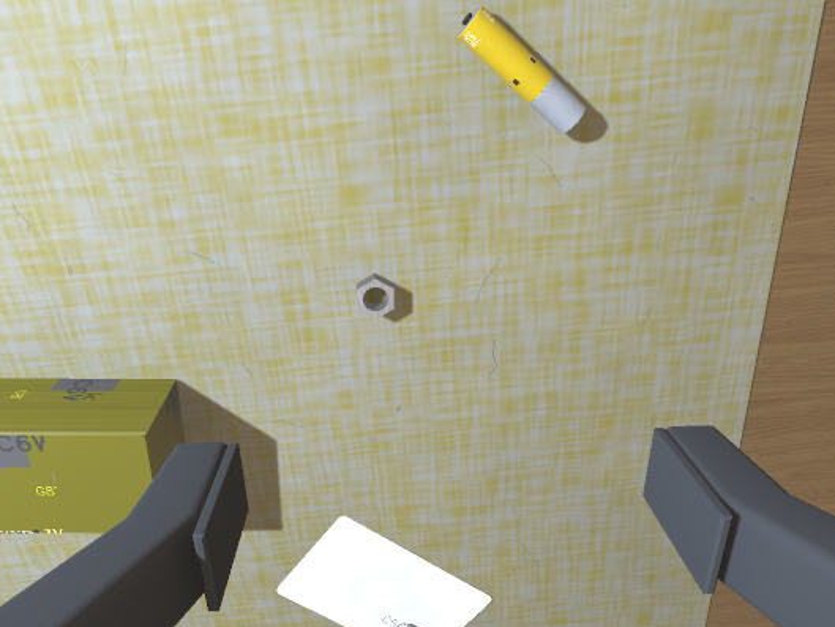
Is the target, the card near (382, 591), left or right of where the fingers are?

left

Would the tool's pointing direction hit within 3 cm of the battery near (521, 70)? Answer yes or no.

no

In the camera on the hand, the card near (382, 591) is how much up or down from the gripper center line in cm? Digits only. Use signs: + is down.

+15.1

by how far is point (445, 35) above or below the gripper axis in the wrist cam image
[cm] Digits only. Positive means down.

-7.4

